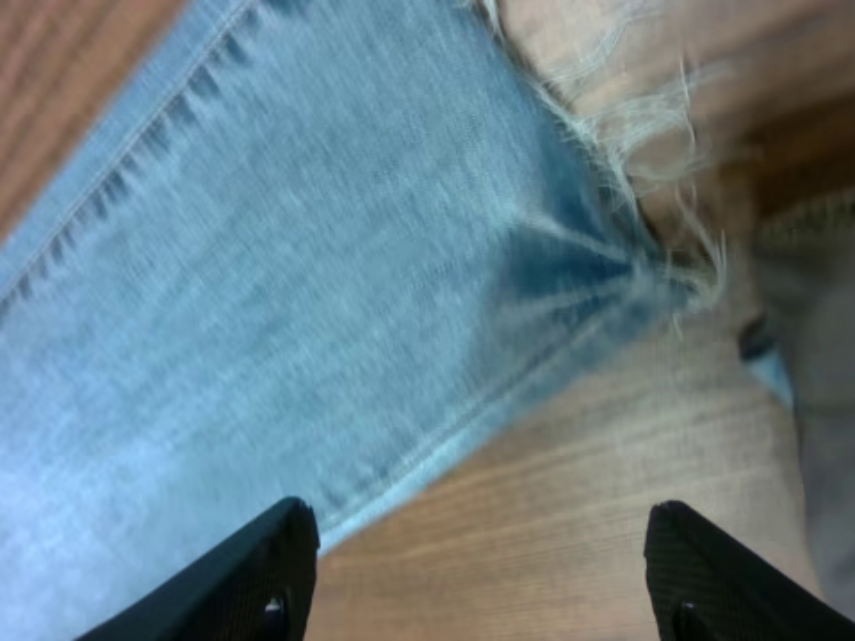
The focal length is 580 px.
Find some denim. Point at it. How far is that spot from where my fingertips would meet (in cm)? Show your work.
Where the fingertips would meet: at (478, 530), depth ≈ 9.5 cm
Denim: at (325, 264), depth ≈ 16.7 cm
Forward = object depth - fingertip depth = 16.7 - 9.5 = 7.2 cm
Right of the fingertips ≈ -4.4 cm
Down from the fingertips ≈ -5.0 cm
Straight-line distance = sqrt(forward^2 + right^2 + down^2) = sqrt(7.2^2 + (-4.4)^2 + (-5.0)^2) = 9.8 cm
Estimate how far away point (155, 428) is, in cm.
22.7
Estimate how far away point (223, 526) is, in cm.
24.3
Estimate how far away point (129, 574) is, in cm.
28.8
